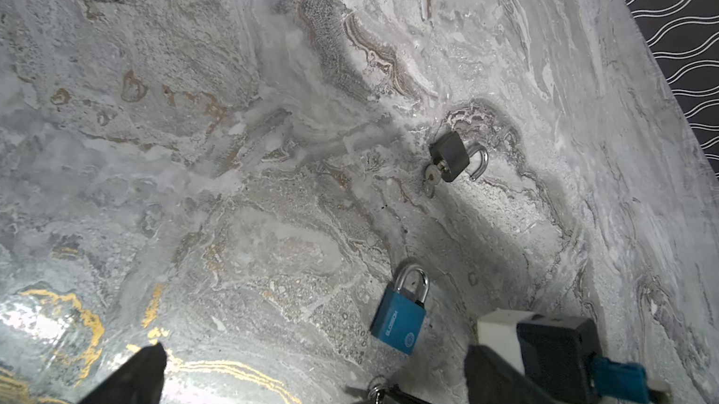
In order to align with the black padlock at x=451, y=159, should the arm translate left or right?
To line up with the black padlock at x=451, y=159, the gripper must shift right.
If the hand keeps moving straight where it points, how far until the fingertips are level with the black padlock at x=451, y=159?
The approach-axis offset between the TCP and the black padlock at x=451, y=159 is 185 millimetres.
